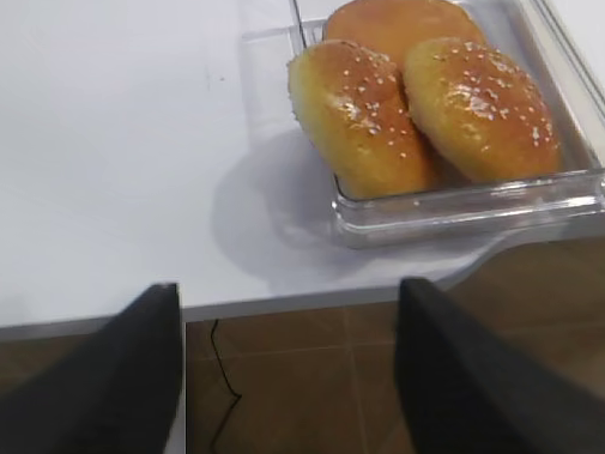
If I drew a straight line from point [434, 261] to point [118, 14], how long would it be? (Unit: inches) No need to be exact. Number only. 11
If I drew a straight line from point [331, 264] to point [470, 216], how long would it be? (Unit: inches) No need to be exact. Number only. 3
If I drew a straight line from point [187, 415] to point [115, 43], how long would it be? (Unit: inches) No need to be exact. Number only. 32
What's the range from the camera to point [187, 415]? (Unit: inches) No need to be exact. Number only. 42
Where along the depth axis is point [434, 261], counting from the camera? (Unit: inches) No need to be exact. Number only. 11
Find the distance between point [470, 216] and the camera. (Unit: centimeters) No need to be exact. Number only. 26
